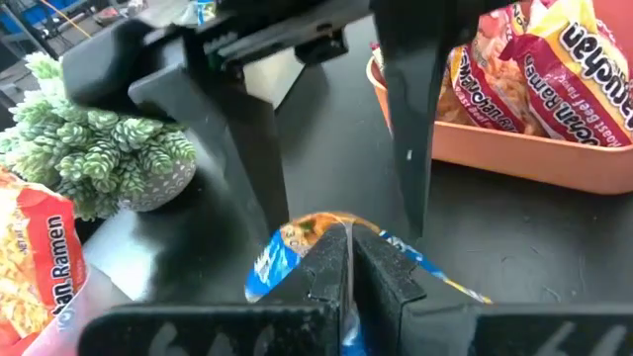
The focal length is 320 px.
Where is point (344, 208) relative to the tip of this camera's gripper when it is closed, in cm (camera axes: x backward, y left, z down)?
(-15.9, -1.1, 0.4)

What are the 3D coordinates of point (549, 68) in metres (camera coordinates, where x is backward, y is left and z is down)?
(-0.179, -0.130, -0.063)

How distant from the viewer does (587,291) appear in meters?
0.183

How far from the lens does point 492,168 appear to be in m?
0.239

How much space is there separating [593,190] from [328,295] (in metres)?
0.234

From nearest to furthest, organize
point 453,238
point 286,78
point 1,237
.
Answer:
point 1,237
point 453,238
point 286,78

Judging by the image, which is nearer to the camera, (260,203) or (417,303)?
(417,303)

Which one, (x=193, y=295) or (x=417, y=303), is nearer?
(x=417, y=303)

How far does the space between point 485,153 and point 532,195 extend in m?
0.047

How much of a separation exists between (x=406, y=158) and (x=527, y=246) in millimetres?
155

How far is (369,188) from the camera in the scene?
27.5 cm

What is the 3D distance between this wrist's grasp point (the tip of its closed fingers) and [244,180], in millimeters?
48

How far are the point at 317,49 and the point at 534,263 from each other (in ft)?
0.609

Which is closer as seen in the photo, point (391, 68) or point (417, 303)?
point (417, 303)

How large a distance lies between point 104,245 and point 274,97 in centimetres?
23.9

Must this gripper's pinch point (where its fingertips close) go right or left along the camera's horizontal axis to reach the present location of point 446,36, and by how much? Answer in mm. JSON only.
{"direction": "right", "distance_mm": 29}

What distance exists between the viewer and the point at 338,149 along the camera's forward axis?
12.48 inches

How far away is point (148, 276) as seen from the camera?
0.895 feet

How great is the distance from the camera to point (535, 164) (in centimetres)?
21.5

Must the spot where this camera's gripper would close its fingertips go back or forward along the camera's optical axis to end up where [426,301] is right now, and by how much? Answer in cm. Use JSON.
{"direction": "back", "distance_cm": 5.1}

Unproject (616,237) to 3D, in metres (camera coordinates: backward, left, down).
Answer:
(-0.198, -0.186, 0.036)

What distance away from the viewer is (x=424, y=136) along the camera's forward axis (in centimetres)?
10.5

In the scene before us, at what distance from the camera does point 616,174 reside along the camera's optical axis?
0.191m

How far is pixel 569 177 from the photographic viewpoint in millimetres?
209

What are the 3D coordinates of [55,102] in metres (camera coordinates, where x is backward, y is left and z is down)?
(-0.226, 0.188, -0.056)

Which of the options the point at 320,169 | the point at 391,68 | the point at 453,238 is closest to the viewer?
the point at 391,68

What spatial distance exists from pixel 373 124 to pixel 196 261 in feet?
0.697
